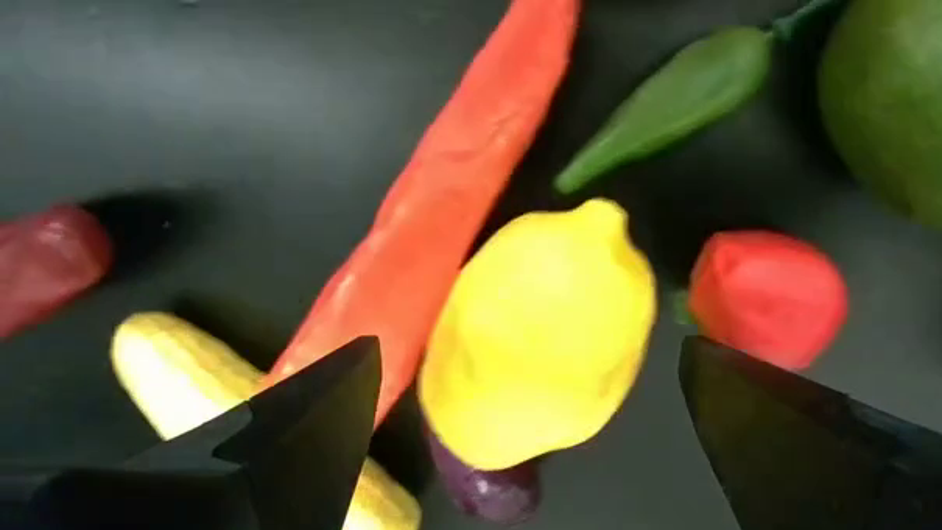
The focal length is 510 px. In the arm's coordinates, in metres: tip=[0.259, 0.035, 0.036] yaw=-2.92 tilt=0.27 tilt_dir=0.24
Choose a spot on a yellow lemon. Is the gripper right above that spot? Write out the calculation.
Yellow lemon: at (537, 335)
Where the gripper would land: (544, 366)
Offset right in the picture ≈ -0.002 m
Offset up in the picture ≈ 0.007 m
Picture right, in the arm's axes = (cos(yaw), sin(yaw)) = (cos(-2.92), sin(-2.92)) = (-0.976, -0.220)
Picture up, in the arm's axes = (-sin(yaw), cos(yaw)) = (0.220, -0.976)
Move = offset right · picture right + offset up · picture up = -0.002 · (-0.976, -0.220) + 0.007 · (0.220, -0.976) = (0.003, -0.006) m
New position = tip + move = (0.259, 0.035) + (0.003, -0.006) = (0.262, 0.029) m
Distance to move = √(0.003² + (-0.006)²) = 0.007 m
Lined up (within 0.02 m)? 0.007 < 0.02, so yes
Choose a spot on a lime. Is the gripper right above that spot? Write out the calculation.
Lime: at (919, 102)
Where the gripper would land: (544, 366)
Offset right in the picture ≈ 0.061 m
Offset up in the picture ≈ 0.054 m
Picture right, in the arm's axes = (cos(yaw), sin(yaw)) = (cos(-2.92), sin(-2.92)) = (-0.976, -0.220)
Picture up, in the arm's axes = (-sin(yaw), cos(yaw)) = (0.220, -0.976)
Move = offset right · picture right + offset up · picture up = 0.061 · (-0.976, -0.220) + 0.054 · (0.220, -0.976) = (-0.048, -0.066) m
New position = tip + move = (0.259, 0.035) + (-0.048, -0.066) = (0.211, -0.031) m
Distance to move = √((-0.048)² + (-0.066)²) = 0.082 m
Lined up (within 0.02 m)? 0.082 ≥ 0.02, so no
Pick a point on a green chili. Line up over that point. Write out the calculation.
Green chili: at (679, 102)
Where the gripper would land: (544, 366)
Offset right in the picture ≈ 0.023 m
Offset up in the picture ≈ 0.053 m
Picture right, in the arm's axes = (cos(yaw), sin(yaw)) = (cos(-2.92), sin(-2.92)) = (-0.976, -0.220)
Picture up, in the arm's axes = (-sin(yaw), cos(yaw)) = (0.220, -0.976)
Move = offset right · picture right + offset up · picture up = 0.023 · (-0.976, -0.220) + 0.053 · (0.220, -0.976) = (-0.011, -0.057) m
New position = tip + move = (0.259, 0.035) + (-0.011, -0.057) = (0.248, -0.022) m
Distance to move = √((-0.011)² + (-0.057)²) = 0.058 m
Lined up to begin with (within 0.02 m)? 0.058 ≥ 0.02, so no
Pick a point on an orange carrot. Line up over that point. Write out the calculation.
Orange carrot: at (436, 201)
Where the gripper would land: (544, 366)
Offset right in the picture ≈ -0.031 m
Offset up in the picture ≈ 0.030 m
Picture right, in the arm's axes = (cos(yaw), sin(yaw)) = (cos(-2.92), sin(-2.92)) = (-0.976, -0.220)
Picture up, in the arm's axes = (-sin(yaw), cos(yaw)) = (0.220, -0.976)
Move = offset right · picture right + offset up · picture up = -0.031 · (-0.976, -0.220) + 0.030 · (0.220, -0.976) = (0.037, -0.022) m
New position = tip + move = (0.259, 0.035) + (0.037, -0.022) = (0.296, 0.013) m
Distance to move = √(0.037² + (-0.022)²) = 0.043 m
Lined up to begin with (within 0.02 m)? 0.043 ≥ 0.02, so no
